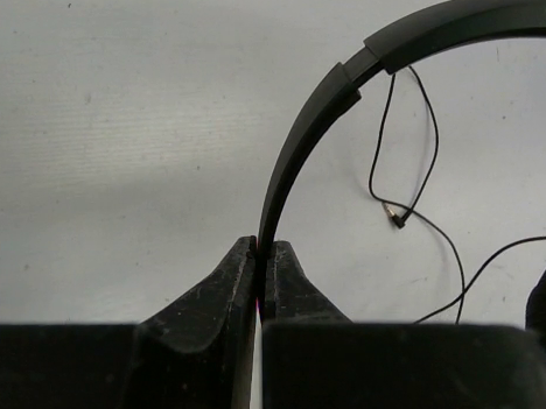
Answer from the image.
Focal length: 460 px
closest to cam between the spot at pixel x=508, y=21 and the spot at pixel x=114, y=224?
The spot at pixel x=508, y=21
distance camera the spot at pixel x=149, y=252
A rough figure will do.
33cm
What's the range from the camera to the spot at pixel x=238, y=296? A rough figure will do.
10cm
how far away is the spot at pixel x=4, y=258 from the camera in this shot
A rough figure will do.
29cm
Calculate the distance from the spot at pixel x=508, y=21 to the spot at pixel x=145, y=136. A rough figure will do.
27cm
